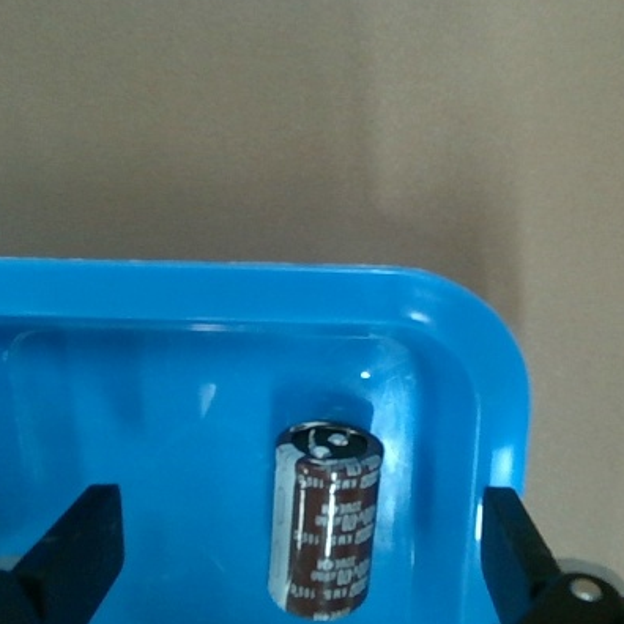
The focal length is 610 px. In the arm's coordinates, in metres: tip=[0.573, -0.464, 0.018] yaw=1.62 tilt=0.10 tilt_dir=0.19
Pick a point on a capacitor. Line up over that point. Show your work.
Capacitor: at (325, 519)
Going straight down, the gripper lands at: (302, 519)
Error right in the picture ≈ 0.006 m
Error up in the picture ≈ 0.005 m
Picture right, in the arm's axes = (cos(yaw), sin(yaw)) = (cos(1.62), sin(1.62)) = (-0.049, 0.999)
Picture up, in the arm's axes = (-sin(yaw), cos(yaw)) = (-0.999, -0.049)
Move = error right × picture right + error up × picture up = 0.006 × (-0.049, 0.999) + 0.005 × (-0.999, -0.049) = (-0.005, 0.006) m
New position = tip + move = (0.573, -0.464) + (-0.005, 0.006) = (0.568, -0.458) m
Distance to move = √((-0.005)² + 0.006²) = 0.008 m
Already lined up (within 0.02 m)? 0.008 < 0.02, so yes
